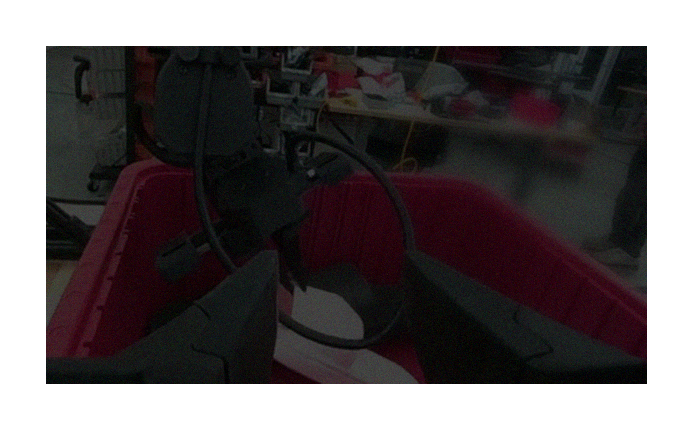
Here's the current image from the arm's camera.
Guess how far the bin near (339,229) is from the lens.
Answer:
541 millimeters
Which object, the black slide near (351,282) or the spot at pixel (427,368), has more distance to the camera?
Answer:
the black slide near (351,282)
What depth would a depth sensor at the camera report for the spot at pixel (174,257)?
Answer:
324 millimeters
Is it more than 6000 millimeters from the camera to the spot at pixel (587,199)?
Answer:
nope
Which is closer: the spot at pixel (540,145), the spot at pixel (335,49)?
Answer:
the spot at pixel (335,49)
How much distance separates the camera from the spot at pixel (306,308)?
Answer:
395 millimeters
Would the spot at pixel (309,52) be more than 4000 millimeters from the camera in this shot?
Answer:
nope
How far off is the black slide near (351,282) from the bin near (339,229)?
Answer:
66 millimeters
